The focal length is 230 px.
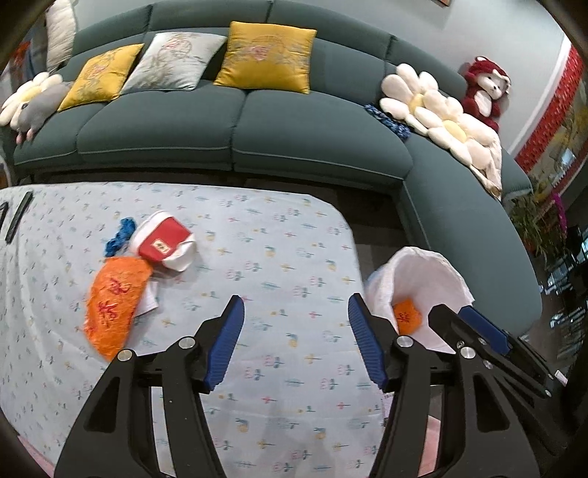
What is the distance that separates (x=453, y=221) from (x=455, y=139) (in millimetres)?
693

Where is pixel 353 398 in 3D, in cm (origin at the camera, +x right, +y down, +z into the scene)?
(7.9, 21.5, 24.3)

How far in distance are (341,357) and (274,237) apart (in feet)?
0.70

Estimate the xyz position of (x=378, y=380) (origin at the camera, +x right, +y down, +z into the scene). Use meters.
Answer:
(0.031, 0.053, 0.069)

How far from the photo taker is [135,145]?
0.61 m

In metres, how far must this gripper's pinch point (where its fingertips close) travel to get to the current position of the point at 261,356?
0.18

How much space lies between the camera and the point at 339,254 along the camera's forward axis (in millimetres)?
376

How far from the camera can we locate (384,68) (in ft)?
3.19

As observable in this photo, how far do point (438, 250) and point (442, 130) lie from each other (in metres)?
0.80

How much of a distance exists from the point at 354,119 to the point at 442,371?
3.138 feet

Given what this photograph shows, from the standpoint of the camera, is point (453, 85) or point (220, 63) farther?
point (453, 85)

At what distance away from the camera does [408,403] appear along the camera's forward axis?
0.05 meters

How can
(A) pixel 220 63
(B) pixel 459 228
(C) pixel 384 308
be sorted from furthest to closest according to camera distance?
(A) pixel 220 63 → (B) pixel 459 228 → (C) pixel 384 308

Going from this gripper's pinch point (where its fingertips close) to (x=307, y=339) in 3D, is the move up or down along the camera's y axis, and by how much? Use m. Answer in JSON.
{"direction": "down", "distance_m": 0.101}

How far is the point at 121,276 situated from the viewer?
229 millimetres

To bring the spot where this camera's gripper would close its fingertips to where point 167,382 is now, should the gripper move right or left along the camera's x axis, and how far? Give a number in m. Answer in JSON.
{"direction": "left", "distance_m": 0.042}

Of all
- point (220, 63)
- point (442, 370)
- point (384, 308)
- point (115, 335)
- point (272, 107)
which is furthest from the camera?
point (220, 63)

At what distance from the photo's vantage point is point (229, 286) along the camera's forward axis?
0.996 feet

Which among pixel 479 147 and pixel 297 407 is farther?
pixel 479 147

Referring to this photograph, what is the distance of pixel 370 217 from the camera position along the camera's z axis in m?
1.12

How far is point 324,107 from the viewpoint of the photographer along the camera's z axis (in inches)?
32.34

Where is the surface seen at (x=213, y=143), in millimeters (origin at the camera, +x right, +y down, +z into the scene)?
(-274, -321, 682)

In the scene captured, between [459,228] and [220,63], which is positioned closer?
[459,228]

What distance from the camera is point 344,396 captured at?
24.3cm

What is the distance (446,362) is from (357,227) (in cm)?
102.7

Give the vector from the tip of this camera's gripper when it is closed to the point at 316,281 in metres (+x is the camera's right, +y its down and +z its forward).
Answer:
(0.032, 0.029, 0.207)

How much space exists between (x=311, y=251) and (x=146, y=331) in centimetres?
27.9
